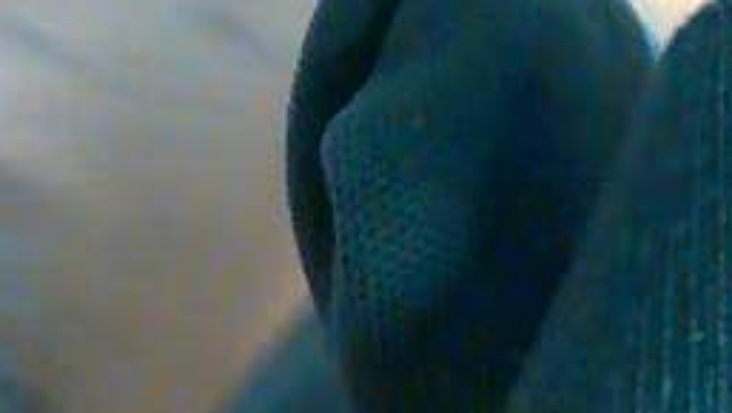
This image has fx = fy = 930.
Let me check the distance from the surface at column 106, row 103 to the surface at column 183, row 178. (Unit: metres) Answer in JSON.

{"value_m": 0.041}

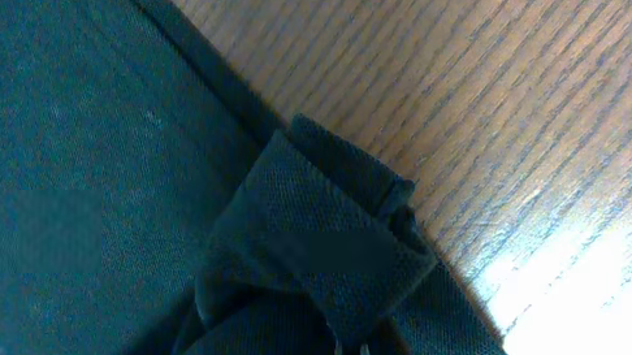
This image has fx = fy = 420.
Let me check the distance from the surface at column 174, row 237 to the surface at column 61, row 51. (Unit: metres) Answer in JSON.

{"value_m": 0.070}

